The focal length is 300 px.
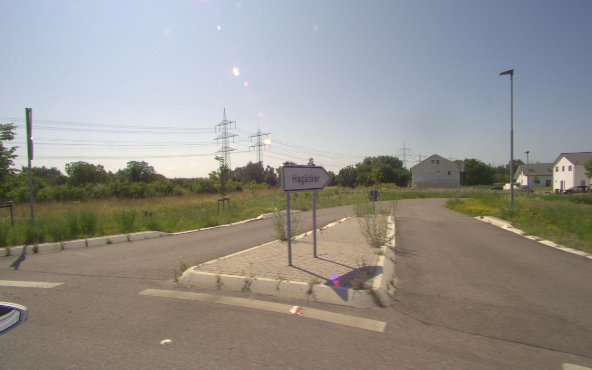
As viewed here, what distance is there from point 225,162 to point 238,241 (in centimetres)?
1246

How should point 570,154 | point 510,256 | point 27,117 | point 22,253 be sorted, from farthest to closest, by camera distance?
point 570,154 > point 27,117 > point 22,253 > point 510,256

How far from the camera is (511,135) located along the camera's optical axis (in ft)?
46.8

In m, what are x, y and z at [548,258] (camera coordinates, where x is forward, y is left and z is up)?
(6.34, -5.29, -1.37)

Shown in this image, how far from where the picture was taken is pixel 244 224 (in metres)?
12.3

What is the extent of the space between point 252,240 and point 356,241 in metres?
2.92

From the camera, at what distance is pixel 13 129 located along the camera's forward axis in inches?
430

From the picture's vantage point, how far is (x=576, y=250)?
23.1ft

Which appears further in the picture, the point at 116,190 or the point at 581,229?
the point at 116,190

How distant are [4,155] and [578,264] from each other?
646 inches

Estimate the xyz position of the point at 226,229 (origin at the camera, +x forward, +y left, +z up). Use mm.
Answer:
(10968, 2518, -1342)

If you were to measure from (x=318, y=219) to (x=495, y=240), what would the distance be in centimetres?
730

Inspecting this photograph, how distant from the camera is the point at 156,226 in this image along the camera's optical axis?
10.3 meters

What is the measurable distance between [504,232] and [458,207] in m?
10.3

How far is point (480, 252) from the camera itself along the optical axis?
695 cm

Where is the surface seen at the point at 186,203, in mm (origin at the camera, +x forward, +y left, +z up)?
(33210, 12058, -1312)

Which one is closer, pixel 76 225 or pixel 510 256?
pixel 510 256

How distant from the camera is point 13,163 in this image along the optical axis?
1115cm

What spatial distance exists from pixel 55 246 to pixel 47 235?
102 centimetres

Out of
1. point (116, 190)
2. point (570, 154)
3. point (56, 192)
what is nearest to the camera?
point (56, 192)

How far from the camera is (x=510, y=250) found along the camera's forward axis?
23.6 ft

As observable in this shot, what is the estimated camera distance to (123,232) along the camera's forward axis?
9358mm

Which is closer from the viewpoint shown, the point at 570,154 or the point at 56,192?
the point at 56,192
